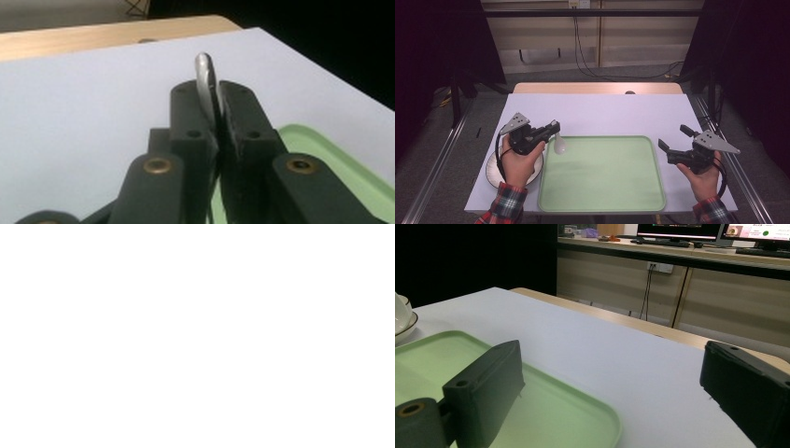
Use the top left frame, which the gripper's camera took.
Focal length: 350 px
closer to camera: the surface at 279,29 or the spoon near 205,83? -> the spoon near 205,83
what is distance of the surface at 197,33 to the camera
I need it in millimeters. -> 650 mm
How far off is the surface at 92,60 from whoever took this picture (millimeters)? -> 436 mm
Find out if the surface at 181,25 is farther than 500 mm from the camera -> yes
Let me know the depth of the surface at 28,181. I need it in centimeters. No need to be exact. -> 28 cm
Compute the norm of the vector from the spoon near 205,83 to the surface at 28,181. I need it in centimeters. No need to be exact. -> 24 cm
